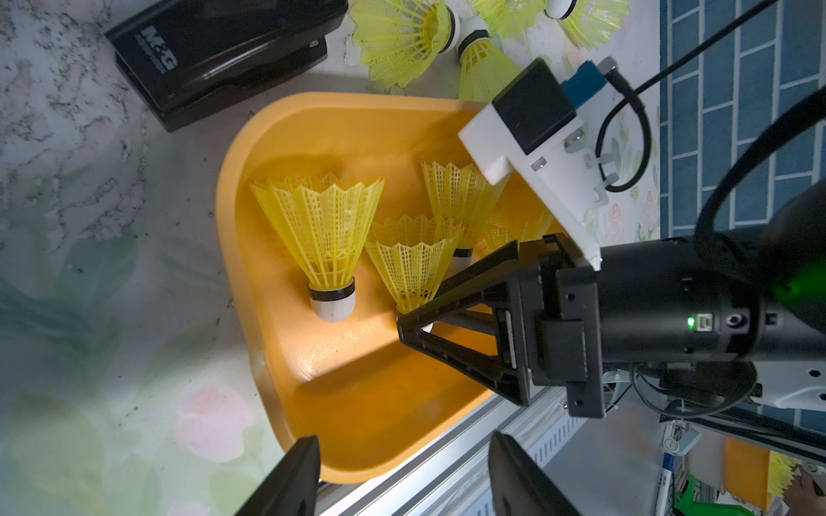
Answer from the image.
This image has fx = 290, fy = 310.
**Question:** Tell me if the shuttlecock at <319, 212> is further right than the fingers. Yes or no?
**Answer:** No.

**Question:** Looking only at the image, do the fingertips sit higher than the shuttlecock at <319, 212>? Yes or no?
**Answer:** No.

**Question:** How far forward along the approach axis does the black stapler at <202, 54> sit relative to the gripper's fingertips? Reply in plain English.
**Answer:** Moving straight along its axis, the tool tip reaches the level of the black stapler at <202, 54> after 8.1 centimetres.

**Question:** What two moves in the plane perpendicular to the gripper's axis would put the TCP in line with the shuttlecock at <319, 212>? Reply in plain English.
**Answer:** To line the gripper up with the shuttlecock at <319, 212> in its own frame, it should move 3.7 centimetres to the left and 5.4 centimetres up.

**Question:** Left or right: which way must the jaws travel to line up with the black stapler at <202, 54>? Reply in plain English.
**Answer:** From the hand's current position, the black stapler at <202, 54> is to the left.

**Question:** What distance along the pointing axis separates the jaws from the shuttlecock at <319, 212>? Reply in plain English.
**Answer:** Along where the gripper points, the separation between its tips and the shuttlecock at <319, 212> is 6.4 centimetres.

